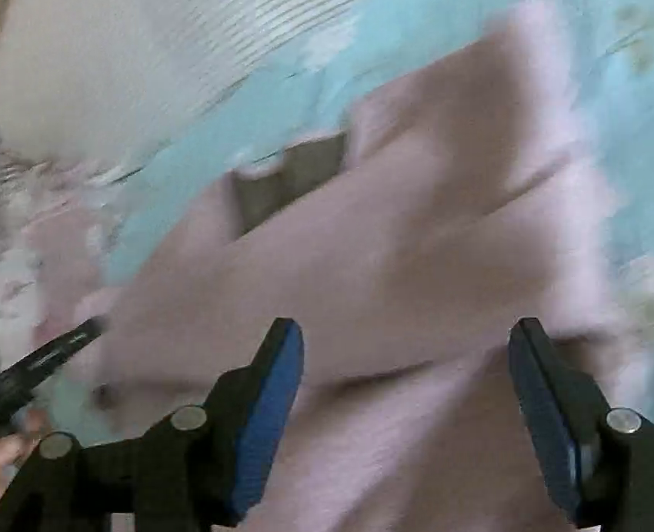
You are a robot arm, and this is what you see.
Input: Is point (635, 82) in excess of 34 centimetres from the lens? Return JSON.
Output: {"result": false}
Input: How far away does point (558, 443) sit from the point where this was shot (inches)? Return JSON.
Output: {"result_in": 2.8}
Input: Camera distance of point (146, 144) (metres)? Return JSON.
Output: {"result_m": 0.670}
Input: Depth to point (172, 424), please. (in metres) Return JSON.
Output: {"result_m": 0.080}
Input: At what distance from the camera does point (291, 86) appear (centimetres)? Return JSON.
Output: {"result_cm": 46.1}
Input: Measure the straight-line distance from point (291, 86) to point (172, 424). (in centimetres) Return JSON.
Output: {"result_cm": 43.4}
